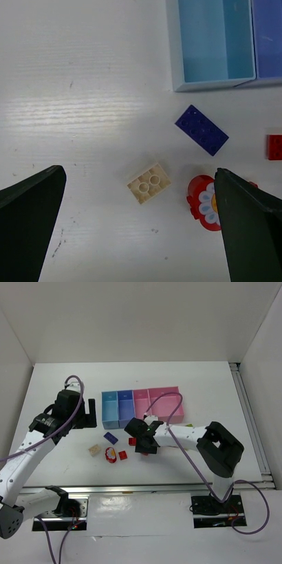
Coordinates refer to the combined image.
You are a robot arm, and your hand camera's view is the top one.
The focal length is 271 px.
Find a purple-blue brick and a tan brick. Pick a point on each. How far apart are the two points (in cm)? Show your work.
Purple-blue brick: at (202, 130), depth ≈ 33.2 cm
Tan brick: at (149, 183), depth ≈ 32.2 cm
Difference across the image ≈ 9.1 cm
Depth difference = 33.2 - 32.2 = 1.0 cm
Total distance = √(difference across the image² + depth difference²) = √(9.1² + 1.0²) = 9.2 cm
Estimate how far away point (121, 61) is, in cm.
32.9
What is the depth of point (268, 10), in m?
0.331
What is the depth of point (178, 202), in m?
0.346
